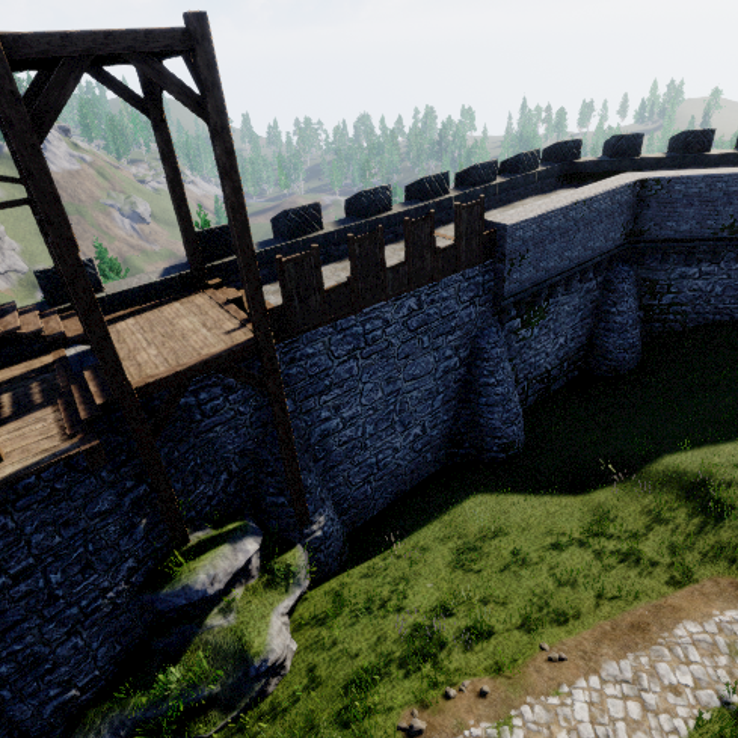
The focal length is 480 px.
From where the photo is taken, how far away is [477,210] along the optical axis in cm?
1465

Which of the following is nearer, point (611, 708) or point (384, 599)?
point (611, 708)

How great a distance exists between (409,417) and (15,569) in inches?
438

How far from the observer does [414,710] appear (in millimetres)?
10468

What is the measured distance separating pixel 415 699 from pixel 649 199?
19306mm

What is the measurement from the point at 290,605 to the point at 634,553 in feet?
31.3

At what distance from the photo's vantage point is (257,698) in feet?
37.4

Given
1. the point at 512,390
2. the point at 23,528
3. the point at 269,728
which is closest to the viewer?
the point at 23,528

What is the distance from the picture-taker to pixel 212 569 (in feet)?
37.0

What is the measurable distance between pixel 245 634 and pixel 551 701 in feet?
21.9

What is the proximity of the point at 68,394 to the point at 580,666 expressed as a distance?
40.6 feet

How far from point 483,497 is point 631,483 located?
4.88 meters

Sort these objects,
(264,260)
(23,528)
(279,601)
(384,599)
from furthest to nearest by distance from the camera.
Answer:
(264,260) > (384,599) > (279,601) > (23,528)

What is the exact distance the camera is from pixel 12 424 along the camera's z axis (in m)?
9.87

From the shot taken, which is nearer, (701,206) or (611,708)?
(611,708)

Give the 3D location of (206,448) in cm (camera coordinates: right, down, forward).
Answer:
(-406, 194, 1223)

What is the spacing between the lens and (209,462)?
12.4 meters

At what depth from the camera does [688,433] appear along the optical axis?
57.0ft

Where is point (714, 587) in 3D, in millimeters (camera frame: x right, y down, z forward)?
(8486, 5316, 12247)

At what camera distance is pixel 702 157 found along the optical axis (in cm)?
2146

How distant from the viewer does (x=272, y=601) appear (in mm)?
12426

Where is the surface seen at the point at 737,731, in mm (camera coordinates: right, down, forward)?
(6803, 6641, 9407)

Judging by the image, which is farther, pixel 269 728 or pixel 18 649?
pixel 269 728
